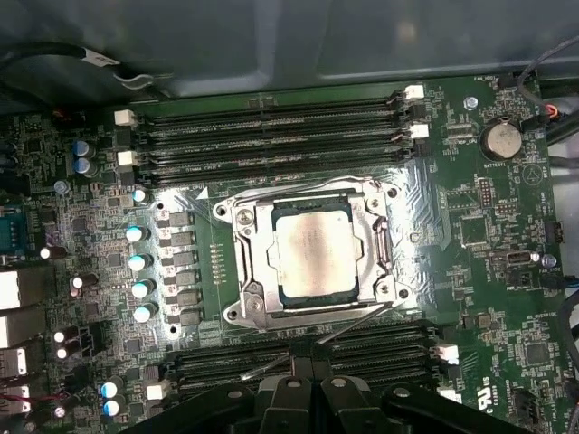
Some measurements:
In camera coordinates, the cpu at (x=315, y=251) has a depth of 19.0 centimetres.
The depth of the green motherboard at (x=488, y=298) is 20.4 centimetres.
From the viewpoint of this photo, pixel (x=365, y=258) is 19.3 centimetres away.
The distance between the camera and the metal-framed socket at (x=242, y=271) comes out to 19.1 centimetres.
Pixel (x=98, y=340) sits 18.4 centimetres from the camera.
Pixel (x=289, y=316) sits 19.5 centimetres from the camera.
